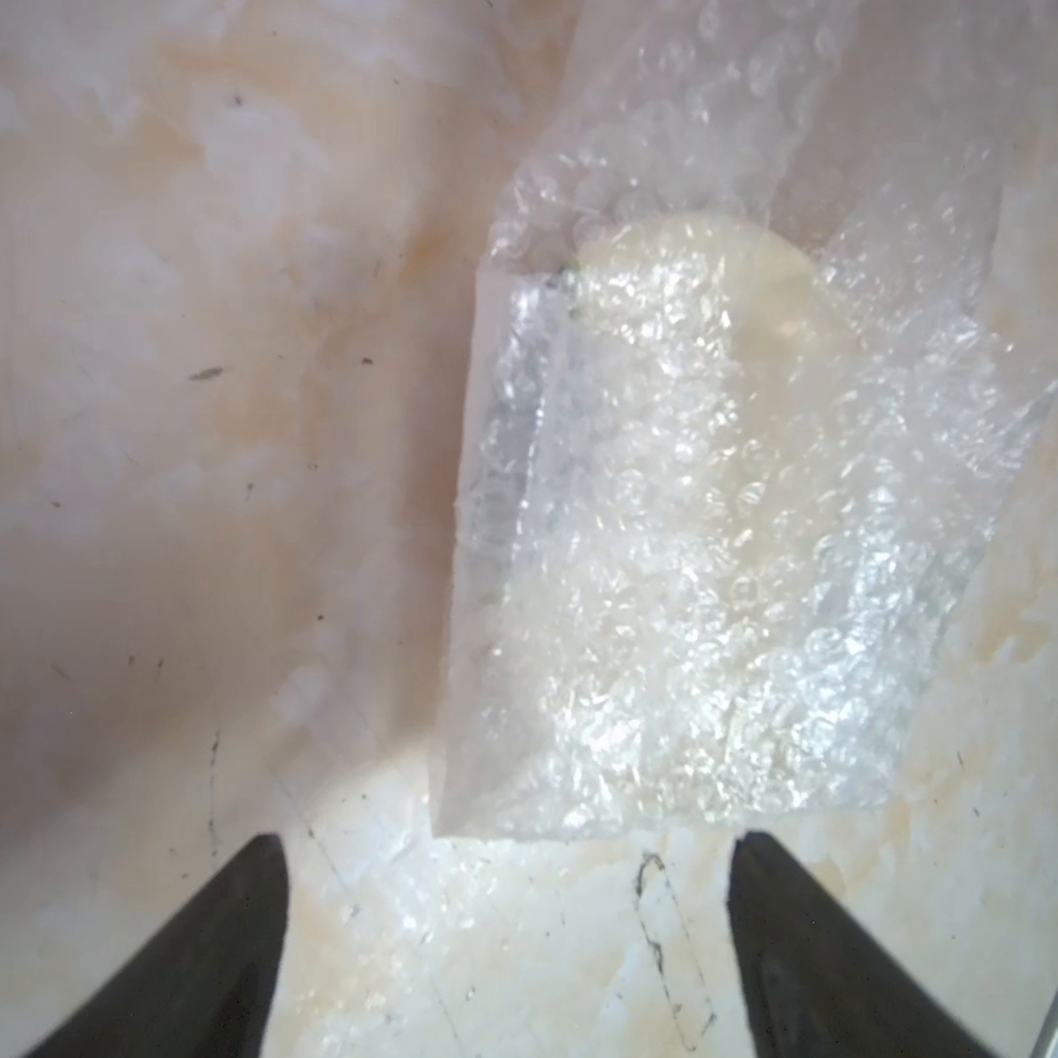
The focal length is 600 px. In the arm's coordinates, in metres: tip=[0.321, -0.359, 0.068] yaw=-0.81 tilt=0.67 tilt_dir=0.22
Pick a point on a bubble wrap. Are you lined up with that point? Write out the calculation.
Bubble wrap: at (751, 417)
Going straight down, the gripper lands at: (442, 796)
Offset right in the image ≈ 0.063 m
Offset up in the image ≈ 0.077 m
Image right, in the arm's axes = (cos(yaw), sin(yaw)) = (cos(-0.81), sin(-0.81)) = (0.689, -0.724)
Image up, in the arm's axes = (-sin(yaw), cos(yaw)) = (0.724, 0.689)
Move = offset right × image right + offset up × image up = 0.063 × (0.689, -0.724) + 0.077 × (0.724, 0.689) = (0.099, 0.007) m
Target = tip + move = (0.321, -0.359) + (0.099, 0.007) = (0.420, -0.352) m
Length of the move = √(0.099² + 0.007²) = 0.099 m
Lined up (within 0.02 m)? 0.099 ≥ 0.02, so no
